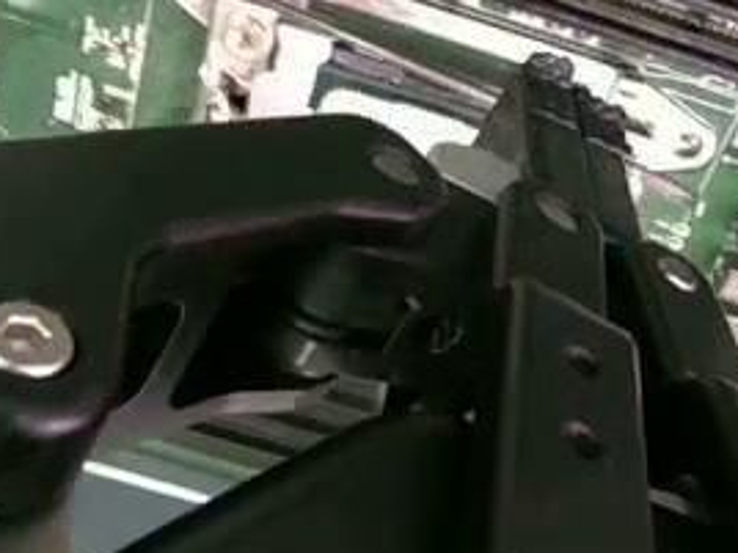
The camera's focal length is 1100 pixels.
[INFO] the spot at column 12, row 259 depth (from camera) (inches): 3.1
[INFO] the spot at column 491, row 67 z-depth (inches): 7.5
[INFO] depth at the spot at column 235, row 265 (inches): 3.8
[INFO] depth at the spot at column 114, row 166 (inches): 3.7
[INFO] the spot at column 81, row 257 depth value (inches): 3.2
